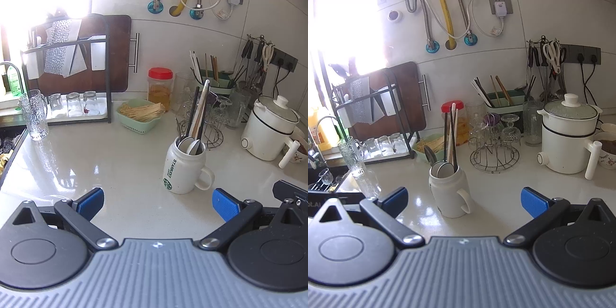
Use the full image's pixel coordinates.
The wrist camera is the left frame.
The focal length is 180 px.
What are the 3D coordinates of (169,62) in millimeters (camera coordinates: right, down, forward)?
(63, -369, 645)

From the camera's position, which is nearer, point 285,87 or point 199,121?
point 199,121

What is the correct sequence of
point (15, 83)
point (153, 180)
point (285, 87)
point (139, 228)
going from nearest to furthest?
point (139, 228), point (153, 180), point (15, 83), point (285, 87)

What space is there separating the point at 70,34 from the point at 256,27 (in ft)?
2.43

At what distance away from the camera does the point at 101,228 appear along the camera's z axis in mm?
346

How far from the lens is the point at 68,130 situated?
56.6cm

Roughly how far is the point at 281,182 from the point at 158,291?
0.563 ft

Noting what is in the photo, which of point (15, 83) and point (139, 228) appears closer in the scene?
point (139, 228)

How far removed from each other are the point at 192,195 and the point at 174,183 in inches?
2.44

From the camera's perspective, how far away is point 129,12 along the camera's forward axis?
0.48 m

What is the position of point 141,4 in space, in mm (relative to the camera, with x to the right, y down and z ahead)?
(-50, -533, 467)

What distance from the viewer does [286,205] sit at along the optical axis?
0.257ft

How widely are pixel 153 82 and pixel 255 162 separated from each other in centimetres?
46.7

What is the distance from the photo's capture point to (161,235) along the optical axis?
349 mm

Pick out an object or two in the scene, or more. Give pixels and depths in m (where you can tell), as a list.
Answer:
- dish rack (71, 71): 0.487 m
- long white utensil (200, 114): 0.373 m
- white counter (112, 166): 0.475 m
- green basket (139, 116): 0.563 m
- red-lidded jar (160, 87): 0.622 m
- glass pitcher (36, 116)

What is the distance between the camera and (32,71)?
1.403 feet

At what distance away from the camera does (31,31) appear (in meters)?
0.34

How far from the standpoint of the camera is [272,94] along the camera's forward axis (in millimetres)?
784
